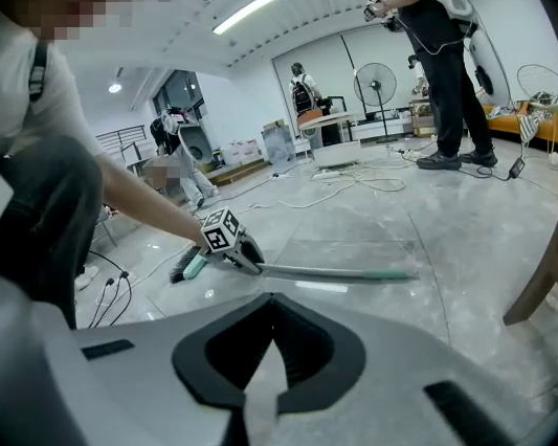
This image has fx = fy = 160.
**Question:** Give the 3D distance separating the broom at (333, 273) and the point at (279, 138).
**Answer:** 3.64 m.

**Question:** Is the separation between the broom at (333, 273) and the camera under 0.1 m?
**Answer:** No.

**Question:** How far into the scene is the point at (340, 216), counting from the camera?
**Answer:** 0.60 m.

**Question:** Work out whether the point at (403, 111) or the point at (235, 192) is the more distant one.
**Answer:** The point at (403, 111).

**Question:** the point at (279, 138) vs the point at (204, 118), which is further away
**Answer:** The point at (204, 118).

**Question:** In this picture, how far from the camera is the point at (370, 179)?
**Answer:** 0.88 m.

